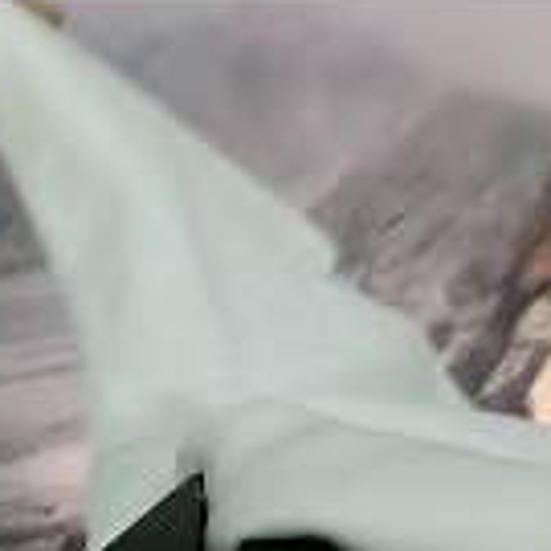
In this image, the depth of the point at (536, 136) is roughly 22.8 inches.
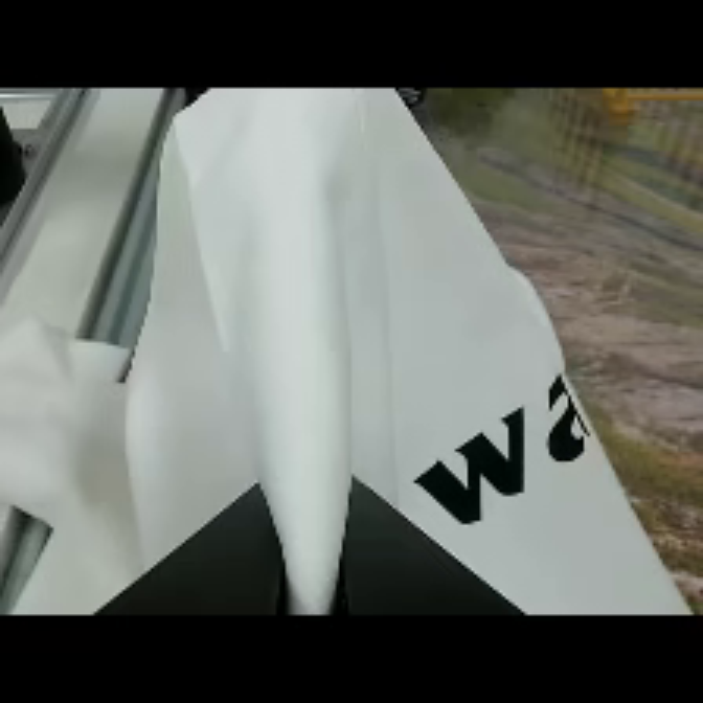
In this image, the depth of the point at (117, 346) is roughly 19.5 inches.
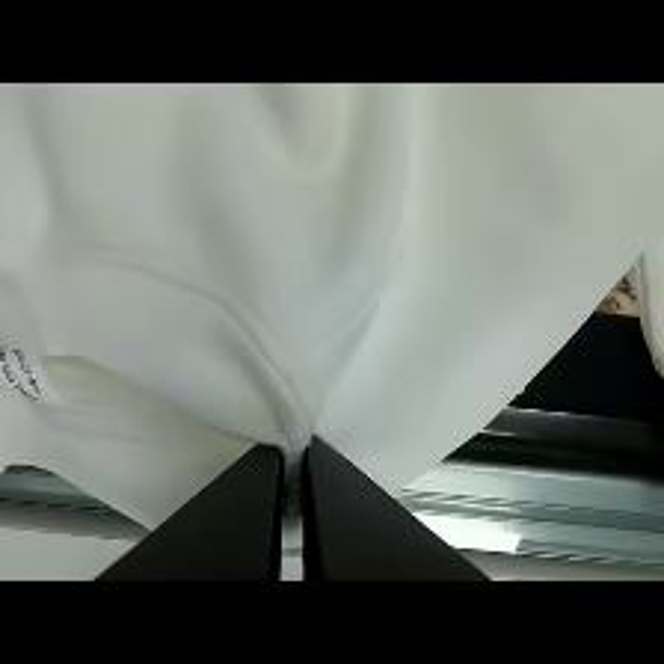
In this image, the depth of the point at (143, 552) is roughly 4.9 inches.
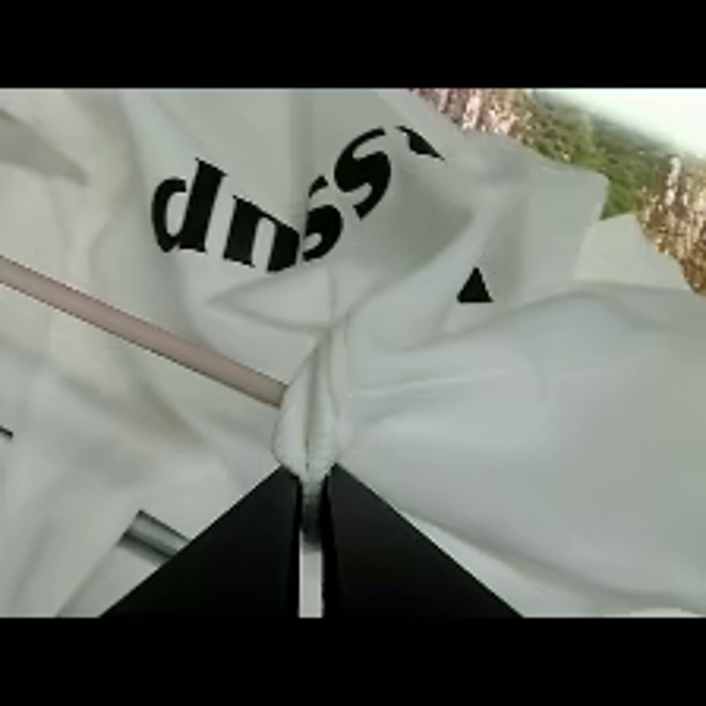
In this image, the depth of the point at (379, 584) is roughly 5.4 inches.
